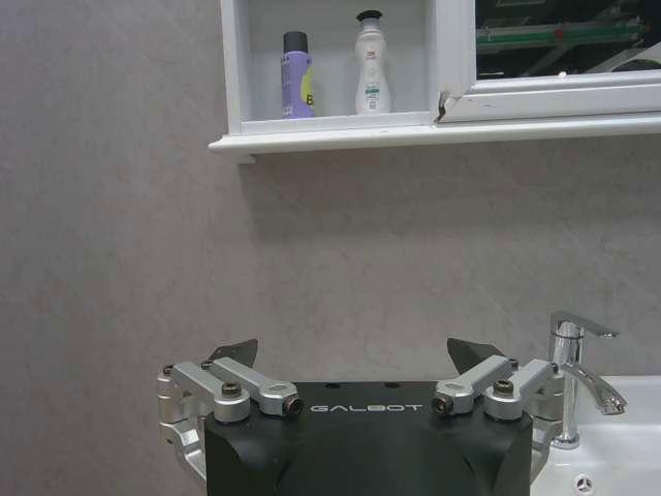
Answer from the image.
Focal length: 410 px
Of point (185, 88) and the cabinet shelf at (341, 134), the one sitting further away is point (185, 88).
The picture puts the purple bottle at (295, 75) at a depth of 0.55 m.
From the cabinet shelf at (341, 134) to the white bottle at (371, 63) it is 0.13 m.
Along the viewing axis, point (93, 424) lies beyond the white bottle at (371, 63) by 0.16 m.
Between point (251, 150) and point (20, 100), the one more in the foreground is point (251, 150).
